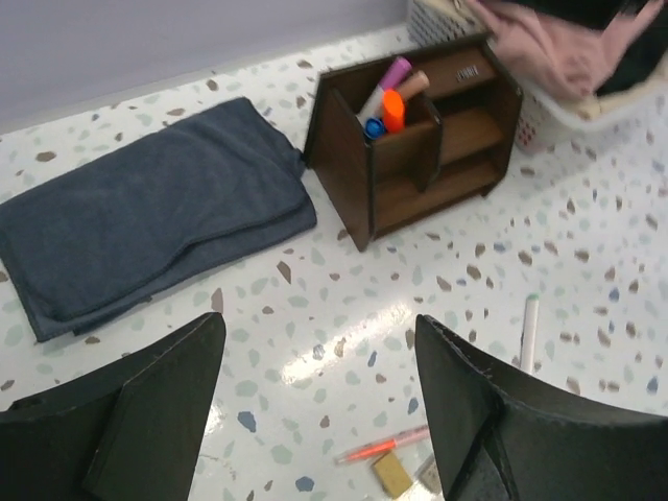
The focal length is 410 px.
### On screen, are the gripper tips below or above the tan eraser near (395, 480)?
above

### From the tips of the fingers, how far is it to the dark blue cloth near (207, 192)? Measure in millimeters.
333 mm

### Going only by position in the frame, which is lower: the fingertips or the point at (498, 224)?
the fingertips

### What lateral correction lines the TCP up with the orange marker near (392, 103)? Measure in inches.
right: 2.1 in

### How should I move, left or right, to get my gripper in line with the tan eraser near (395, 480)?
right

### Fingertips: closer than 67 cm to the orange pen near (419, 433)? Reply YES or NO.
YES

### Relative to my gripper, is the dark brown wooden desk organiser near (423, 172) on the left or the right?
right

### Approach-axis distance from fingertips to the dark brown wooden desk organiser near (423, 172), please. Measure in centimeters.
25.9 cm

